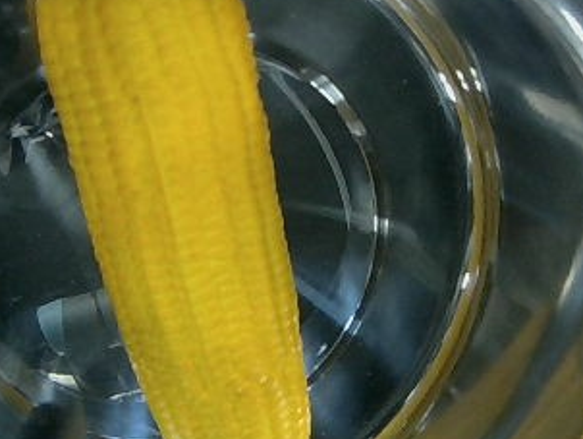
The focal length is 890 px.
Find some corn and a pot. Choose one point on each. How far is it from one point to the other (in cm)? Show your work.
Corn: pixel (141, 18), depth ~ 19.9 cm
Pot: pixel (500, 151), depth ~ 26.2 cm
Difference across the image ~ 10.2 cm
Depth difference = 26.2 - 19.9 = 6.3 cm
Distance = sqrt(difference across the image**2 + depth difference**2) = sqrt(10.2**2 + 6.3**2) = 12.0 cm
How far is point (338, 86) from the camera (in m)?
0.28
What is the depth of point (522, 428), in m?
0.25
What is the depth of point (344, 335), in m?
0.30
